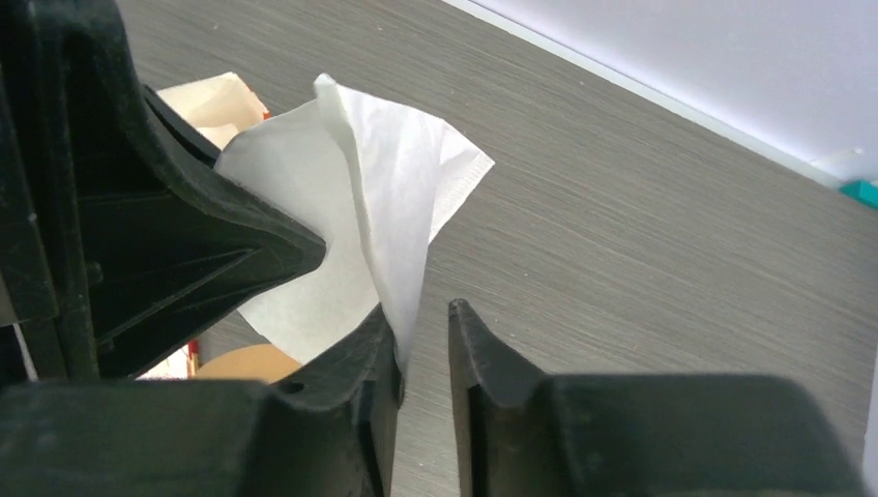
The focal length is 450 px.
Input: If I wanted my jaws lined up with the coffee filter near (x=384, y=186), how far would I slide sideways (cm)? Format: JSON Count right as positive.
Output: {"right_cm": -1.1}
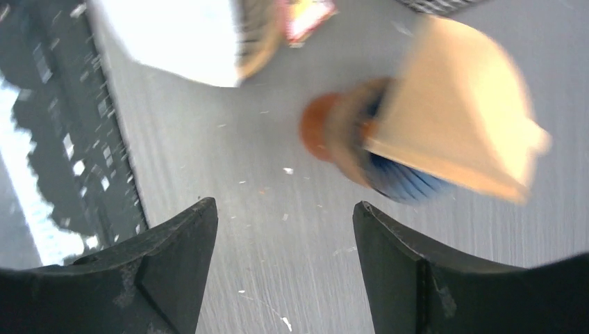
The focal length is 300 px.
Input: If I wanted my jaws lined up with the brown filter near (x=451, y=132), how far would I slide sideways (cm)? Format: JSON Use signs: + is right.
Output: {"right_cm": 11.3}
